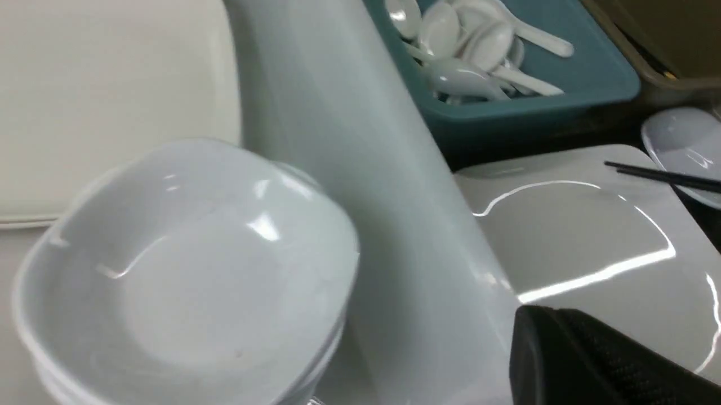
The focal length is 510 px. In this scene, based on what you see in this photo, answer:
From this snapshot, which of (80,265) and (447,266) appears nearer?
(80,265)

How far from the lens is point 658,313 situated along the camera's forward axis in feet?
1.35

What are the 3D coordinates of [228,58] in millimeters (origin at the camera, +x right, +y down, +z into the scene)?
(-114, -127, 433)

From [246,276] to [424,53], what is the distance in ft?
1.19

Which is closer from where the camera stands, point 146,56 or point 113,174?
point 113,174

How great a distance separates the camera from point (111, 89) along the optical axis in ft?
1.36

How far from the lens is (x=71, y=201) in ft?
1.15

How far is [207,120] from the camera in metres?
0.41

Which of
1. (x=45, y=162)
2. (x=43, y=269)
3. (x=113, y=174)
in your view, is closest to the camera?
(x=43, y=269)

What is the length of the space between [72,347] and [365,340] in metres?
0.19

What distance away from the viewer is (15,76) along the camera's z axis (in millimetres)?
404

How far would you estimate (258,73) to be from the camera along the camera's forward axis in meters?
0.47

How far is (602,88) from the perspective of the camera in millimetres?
433

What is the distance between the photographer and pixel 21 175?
14.10 inches

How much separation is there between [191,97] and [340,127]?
0.16 meters

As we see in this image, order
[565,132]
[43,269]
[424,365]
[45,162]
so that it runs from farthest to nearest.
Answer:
[565,132], [45,162], [424,365], [43,269]

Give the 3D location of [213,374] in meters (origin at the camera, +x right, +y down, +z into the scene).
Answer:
(-0.058, 0.065, 0.199)

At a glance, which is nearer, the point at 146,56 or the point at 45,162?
the point at 45,162

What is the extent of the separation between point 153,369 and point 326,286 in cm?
7.5

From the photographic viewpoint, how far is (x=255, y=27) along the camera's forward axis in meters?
0.48

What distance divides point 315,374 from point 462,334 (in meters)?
0.07

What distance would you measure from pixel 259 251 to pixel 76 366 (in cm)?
8.4

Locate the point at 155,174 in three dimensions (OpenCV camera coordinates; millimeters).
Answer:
(-97, -16, 239)
